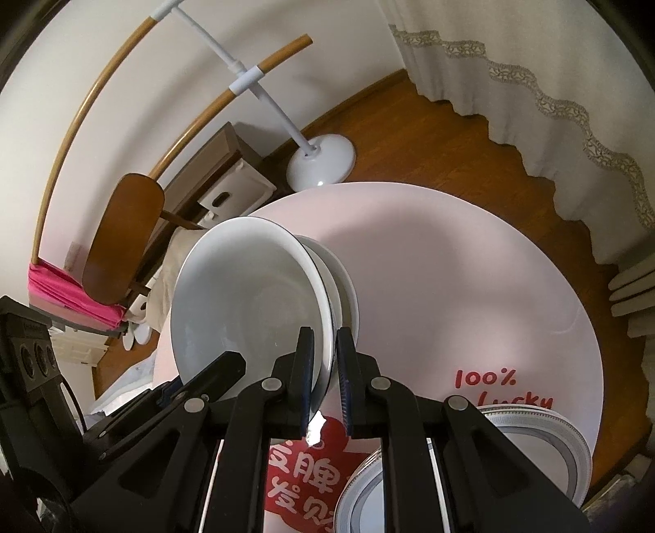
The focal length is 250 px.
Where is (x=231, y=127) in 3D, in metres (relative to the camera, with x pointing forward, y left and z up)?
(1.098, 0.469, 0.752)

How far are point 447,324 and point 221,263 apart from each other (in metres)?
0.172

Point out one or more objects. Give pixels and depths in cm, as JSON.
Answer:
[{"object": "wooden chair", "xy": [123, 234], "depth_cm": 63.0}, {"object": "pink table", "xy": [471, 287], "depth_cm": 17.7}]

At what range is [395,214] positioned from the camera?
0.224 metres

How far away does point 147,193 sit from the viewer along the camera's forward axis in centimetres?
63.2

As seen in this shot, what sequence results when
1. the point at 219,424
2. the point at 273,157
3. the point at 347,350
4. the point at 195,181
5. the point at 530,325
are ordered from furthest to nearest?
the point at 273,157 > the point at 195,181 > the point at 530,325 > the point at 347,350 > the point at 219,424

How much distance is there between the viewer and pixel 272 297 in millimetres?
178

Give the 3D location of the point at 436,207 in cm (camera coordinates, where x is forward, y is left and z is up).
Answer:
(20.5, -10.1, 5.8)

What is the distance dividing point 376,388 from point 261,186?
1222 millimetres

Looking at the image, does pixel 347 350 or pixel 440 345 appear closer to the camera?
pixel 347 350

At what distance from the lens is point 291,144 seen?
1420 millimetres

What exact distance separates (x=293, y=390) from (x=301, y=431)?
0.049 feet

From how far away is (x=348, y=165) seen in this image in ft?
3.710

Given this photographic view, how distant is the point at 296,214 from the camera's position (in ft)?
0.926

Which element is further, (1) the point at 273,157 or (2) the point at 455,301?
(1) the point at 273,157

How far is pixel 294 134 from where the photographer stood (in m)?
1.049

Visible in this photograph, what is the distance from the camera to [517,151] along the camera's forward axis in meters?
0.752

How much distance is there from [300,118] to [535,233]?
1.341 meters
